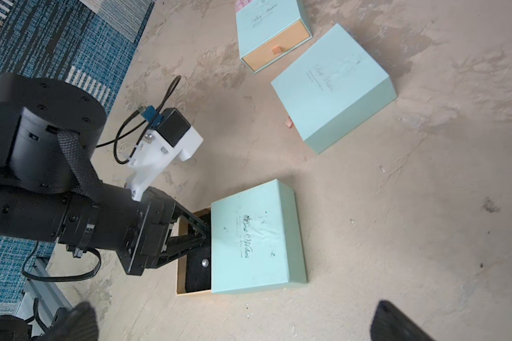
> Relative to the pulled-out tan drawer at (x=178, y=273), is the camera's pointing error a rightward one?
Yes
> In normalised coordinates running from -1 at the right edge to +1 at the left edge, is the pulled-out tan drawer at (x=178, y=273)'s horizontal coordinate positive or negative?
Positive
